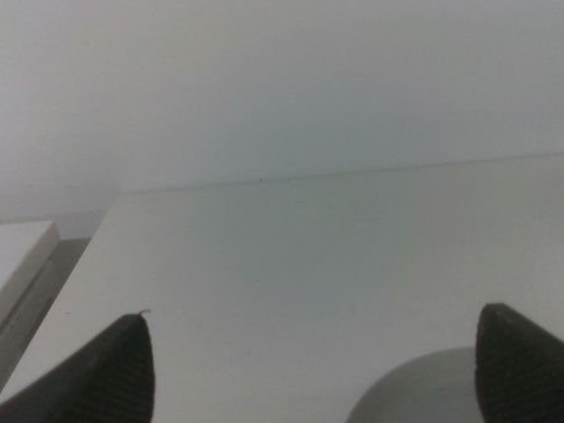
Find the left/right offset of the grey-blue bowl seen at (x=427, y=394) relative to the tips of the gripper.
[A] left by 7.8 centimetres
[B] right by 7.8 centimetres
B
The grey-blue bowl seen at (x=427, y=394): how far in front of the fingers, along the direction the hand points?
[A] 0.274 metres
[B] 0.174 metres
B
